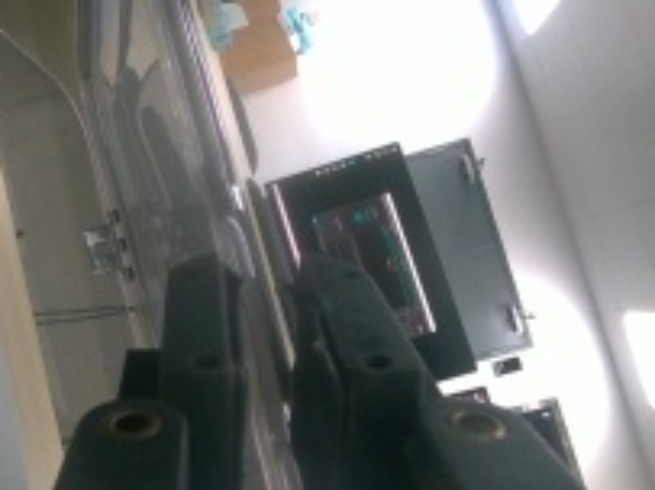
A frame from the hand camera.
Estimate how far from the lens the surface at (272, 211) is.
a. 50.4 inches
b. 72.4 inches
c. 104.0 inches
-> b. 72.4 inches
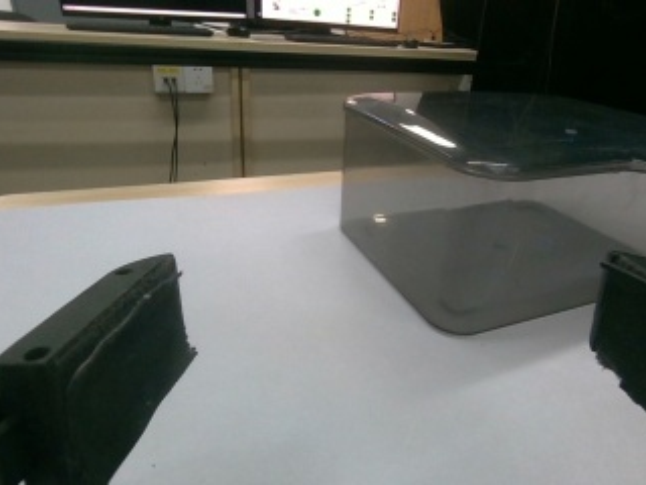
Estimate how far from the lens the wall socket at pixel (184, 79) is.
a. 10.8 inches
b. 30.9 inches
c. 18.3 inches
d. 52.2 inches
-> d. 52.2 inches
